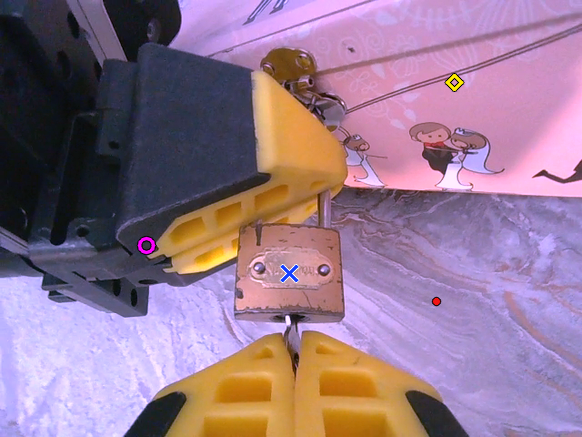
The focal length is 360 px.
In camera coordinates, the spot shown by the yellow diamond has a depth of 9.8 cm.
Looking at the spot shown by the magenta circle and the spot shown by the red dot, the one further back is the spot shown by the red dot.
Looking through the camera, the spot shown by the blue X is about 8.9 cm away.
